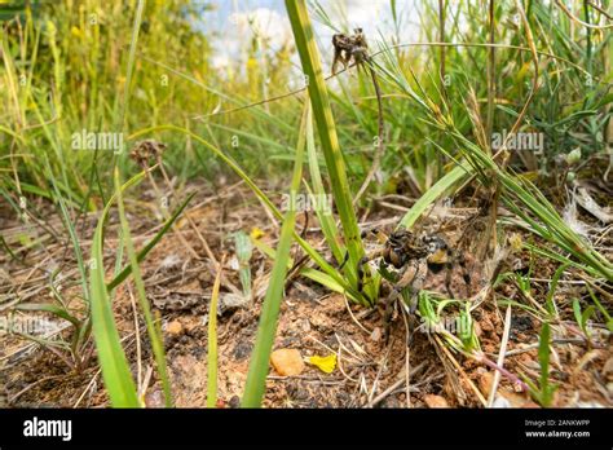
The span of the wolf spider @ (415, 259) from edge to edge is 5 cm.
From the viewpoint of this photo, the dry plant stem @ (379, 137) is 36 cm away.
